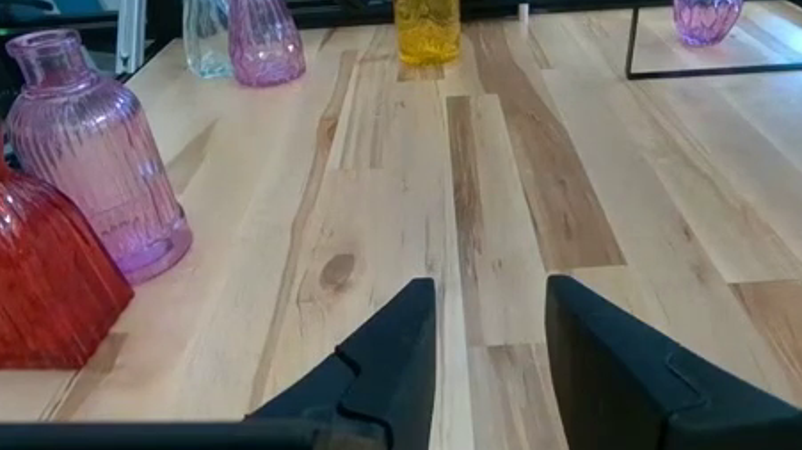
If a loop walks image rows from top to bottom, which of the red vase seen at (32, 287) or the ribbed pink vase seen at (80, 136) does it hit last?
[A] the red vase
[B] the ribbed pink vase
A
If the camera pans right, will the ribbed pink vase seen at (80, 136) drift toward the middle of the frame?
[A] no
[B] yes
A
